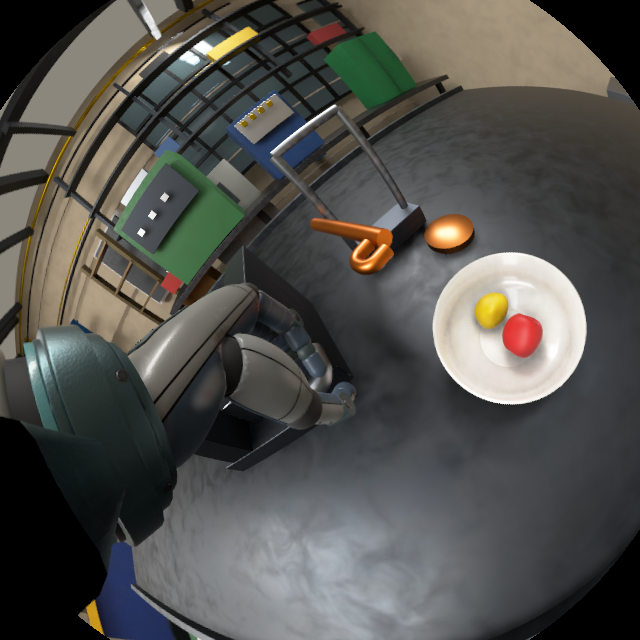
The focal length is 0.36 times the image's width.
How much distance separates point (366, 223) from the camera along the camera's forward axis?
0.512 meters

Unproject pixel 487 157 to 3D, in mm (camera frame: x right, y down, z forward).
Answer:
(400, -388, 348)

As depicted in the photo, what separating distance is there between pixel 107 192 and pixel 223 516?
131.09 inches

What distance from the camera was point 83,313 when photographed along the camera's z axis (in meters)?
2.494

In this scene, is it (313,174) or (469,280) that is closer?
(469,280)

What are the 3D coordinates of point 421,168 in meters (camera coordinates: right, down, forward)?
(0.278, -0.415, 0.494)

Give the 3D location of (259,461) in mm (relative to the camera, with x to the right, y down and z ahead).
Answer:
(-104, 244, 336)

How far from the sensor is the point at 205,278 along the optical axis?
2.221 metres

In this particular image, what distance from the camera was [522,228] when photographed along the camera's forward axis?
0.236 meters

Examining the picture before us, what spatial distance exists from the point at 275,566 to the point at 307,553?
0.253 ft

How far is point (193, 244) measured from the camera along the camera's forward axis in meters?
1.749

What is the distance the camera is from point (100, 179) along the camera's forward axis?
1662 millimetres

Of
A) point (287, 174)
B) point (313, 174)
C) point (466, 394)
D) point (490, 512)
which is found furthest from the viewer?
point (313, 174)

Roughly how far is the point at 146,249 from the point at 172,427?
7.183ft

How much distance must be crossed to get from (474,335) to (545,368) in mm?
95

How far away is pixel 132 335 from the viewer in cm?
310.7

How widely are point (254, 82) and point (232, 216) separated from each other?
169.7 centimetres

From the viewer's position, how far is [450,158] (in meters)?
0.436

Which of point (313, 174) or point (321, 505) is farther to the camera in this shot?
point (313, 174)

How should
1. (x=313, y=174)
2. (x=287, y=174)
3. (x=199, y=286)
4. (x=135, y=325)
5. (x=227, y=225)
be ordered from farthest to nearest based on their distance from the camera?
(x=135, y=325) → (x=313, y=174) → (x=199, y=286) → (x=227, y=225) → (x=287, y=174)

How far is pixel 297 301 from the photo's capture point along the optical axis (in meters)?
0.324

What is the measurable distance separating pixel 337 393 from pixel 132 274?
361.9 cm

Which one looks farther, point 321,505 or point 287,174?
point 287,174
